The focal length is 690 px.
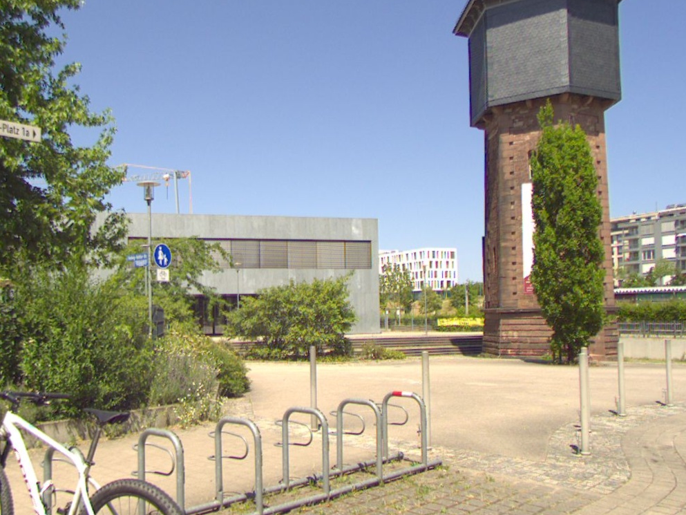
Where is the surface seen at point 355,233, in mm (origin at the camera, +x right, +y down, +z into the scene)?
(765, -1669, 51416)

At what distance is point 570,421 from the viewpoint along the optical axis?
30.4 ft

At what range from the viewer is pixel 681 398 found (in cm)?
1174

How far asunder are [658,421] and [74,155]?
9.21 m

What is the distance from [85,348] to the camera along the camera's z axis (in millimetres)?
7475

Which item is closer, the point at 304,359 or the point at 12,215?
the point at 12,215

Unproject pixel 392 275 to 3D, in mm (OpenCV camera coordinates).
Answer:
(4062, 1547, 60826)

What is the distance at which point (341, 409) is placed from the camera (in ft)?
32.2

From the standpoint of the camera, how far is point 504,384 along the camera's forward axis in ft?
44.2

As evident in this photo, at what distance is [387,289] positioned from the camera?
61.4 metres

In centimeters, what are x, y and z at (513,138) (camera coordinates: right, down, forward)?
(798, -546, 3545)

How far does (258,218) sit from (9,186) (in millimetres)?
38211

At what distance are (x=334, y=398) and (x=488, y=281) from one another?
2773 centimetres

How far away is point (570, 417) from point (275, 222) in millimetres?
40409

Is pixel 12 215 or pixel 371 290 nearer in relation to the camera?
pixel 12 215

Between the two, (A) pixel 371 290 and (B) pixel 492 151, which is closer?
(B) pixel 492 151

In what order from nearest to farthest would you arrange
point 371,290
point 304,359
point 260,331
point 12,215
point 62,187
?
point 12,215
point 62,187
point 304,359
point 260,331
point 371,290

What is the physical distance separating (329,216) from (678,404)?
4046cm

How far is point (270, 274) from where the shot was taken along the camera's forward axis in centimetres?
4840

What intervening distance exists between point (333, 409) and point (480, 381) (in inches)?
199

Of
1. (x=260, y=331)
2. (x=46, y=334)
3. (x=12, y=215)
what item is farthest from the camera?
(x=260, y=331)

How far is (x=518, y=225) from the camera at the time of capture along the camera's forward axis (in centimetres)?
3502

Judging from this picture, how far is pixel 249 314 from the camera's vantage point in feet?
74.9
